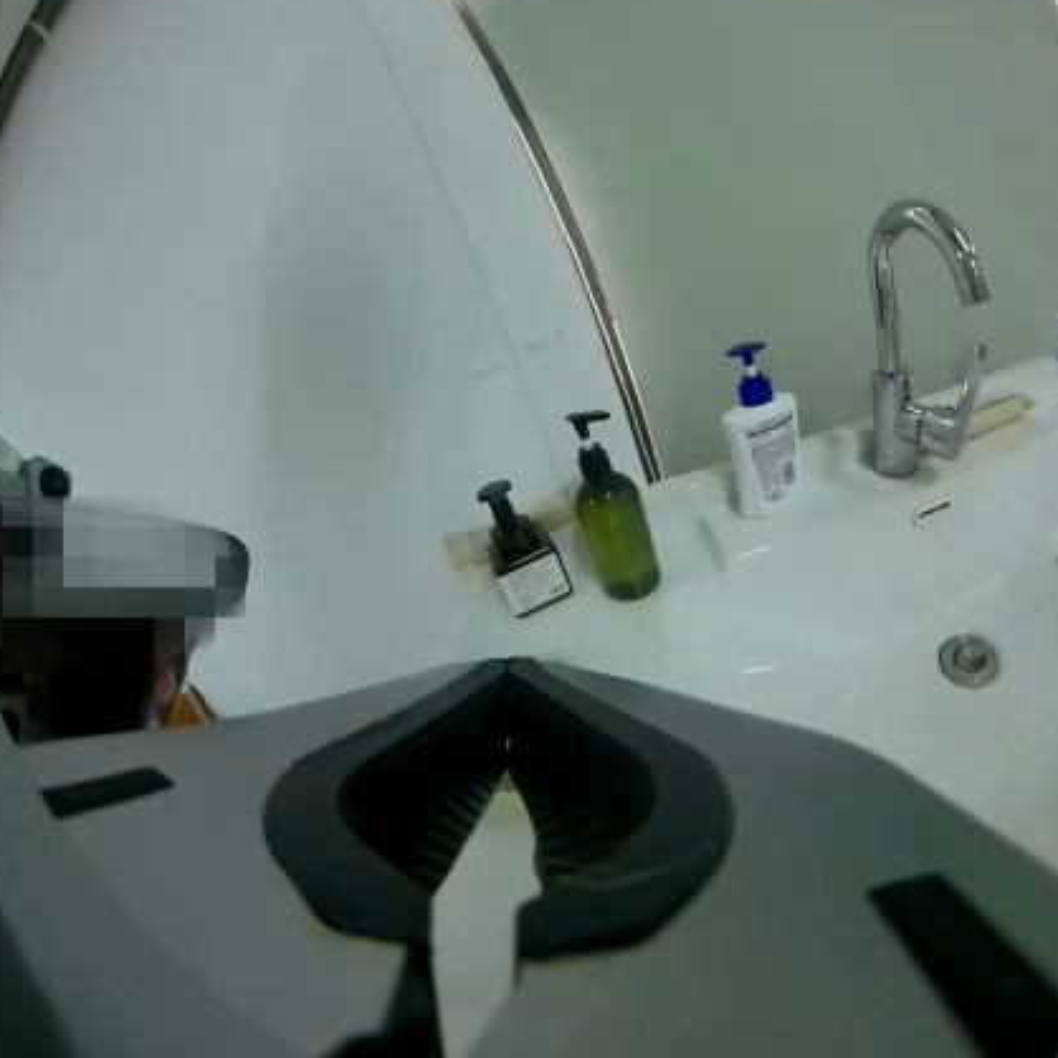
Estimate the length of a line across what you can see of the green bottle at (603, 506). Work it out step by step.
True size ≈ 5.5 cm
Edge pixels: (577, 514), (638, 497)
Size in the image = √((638 - 577)² + (514 - 497)²) = 63 px
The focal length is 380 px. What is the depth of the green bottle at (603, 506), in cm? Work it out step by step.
Depth = focal length · true size / size in the image = 380 · 5.5 / 63 = 33.2 cm
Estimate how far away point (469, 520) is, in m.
0.485
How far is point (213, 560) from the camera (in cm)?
9.4
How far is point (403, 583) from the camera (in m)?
0.544
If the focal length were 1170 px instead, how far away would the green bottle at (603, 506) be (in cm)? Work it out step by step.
Depth = focal length · true size / size in the image = 1170 · 5.5 / 63 = 102.1 cm
